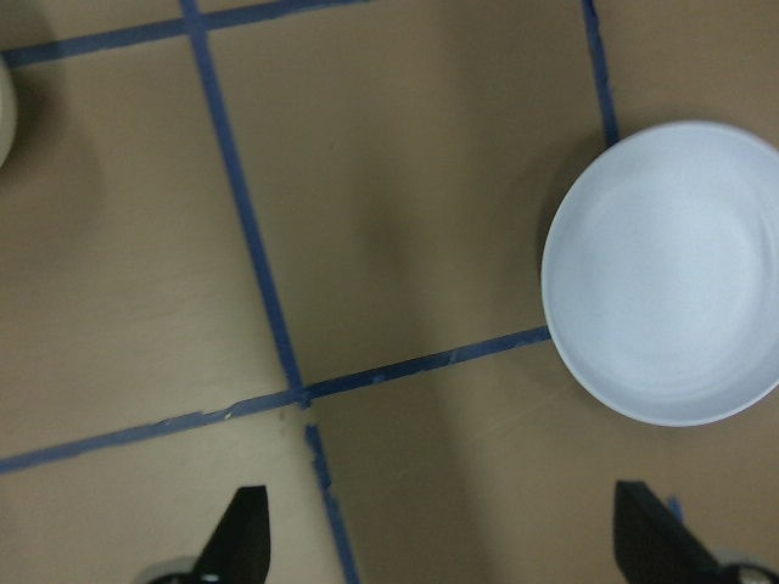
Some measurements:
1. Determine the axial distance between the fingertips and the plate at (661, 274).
238 millimetres
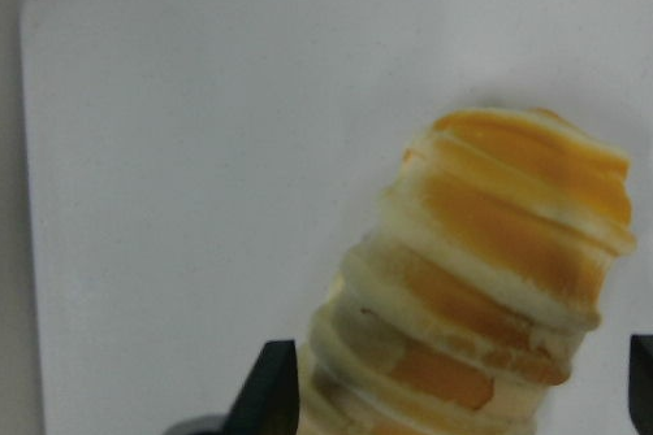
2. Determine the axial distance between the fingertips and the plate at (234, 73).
25 millimetres
